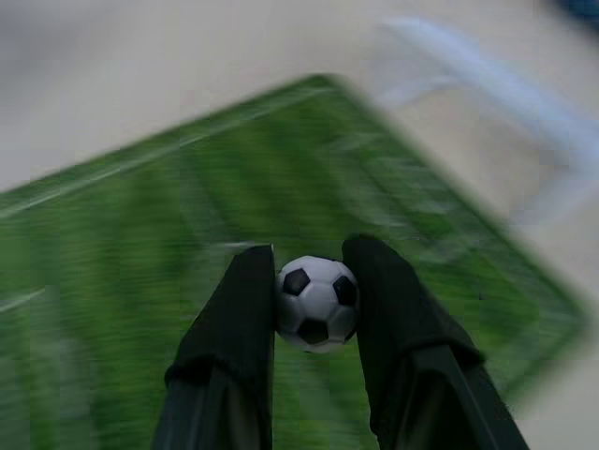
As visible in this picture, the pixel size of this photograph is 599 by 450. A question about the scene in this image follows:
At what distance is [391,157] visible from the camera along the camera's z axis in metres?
0.20

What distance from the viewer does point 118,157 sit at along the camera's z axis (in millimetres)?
201

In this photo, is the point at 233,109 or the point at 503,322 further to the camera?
the point at 233,109

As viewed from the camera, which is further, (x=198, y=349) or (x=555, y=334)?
(x=555, y=334)

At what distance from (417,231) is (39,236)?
0.18 m

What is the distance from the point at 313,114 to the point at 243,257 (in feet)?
0.50

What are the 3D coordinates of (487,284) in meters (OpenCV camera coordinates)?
(0.084, 0.026, 0.160)

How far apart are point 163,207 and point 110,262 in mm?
35

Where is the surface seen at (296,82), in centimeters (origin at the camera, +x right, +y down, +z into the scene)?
(0.1, -9.1, 23.8)

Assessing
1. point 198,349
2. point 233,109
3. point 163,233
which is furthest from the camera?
point 233,109

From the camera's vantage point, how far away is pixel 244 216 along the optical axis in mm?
180

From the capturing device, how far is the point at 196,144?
0.21 meters

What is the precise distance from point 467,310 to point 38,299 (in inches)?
7.18

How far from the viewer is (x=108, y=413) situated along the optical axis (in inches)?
5.27

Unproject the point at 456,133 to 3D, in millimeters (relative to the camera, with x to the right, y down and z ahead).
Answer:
(94, -53, 214)

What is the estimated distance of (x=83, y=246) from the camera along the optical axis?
17.0cm

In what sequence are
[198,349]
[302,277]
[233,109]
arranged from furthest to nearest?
[233,109] → [302,277] → [198,349]

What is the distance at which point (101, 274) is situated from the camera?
0.534ft

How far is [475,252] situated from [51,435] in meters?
0.19

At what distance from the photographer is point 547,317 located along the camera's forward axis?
15.2cm

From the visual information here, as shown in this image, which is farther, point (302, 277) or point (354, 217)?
point (354, 217)

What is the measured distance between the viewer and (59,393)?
5.44 inches
